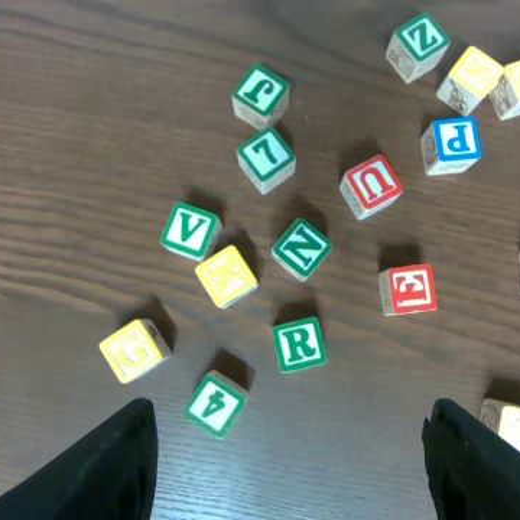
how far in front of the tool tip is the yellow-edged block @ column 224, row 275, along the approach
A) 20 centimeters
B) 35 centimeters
A

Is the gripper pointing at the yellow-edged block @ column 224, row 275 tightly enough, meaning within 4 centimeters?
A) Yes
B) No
B

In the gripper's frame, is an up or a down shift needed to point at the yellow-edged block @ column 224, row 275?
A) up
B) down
B

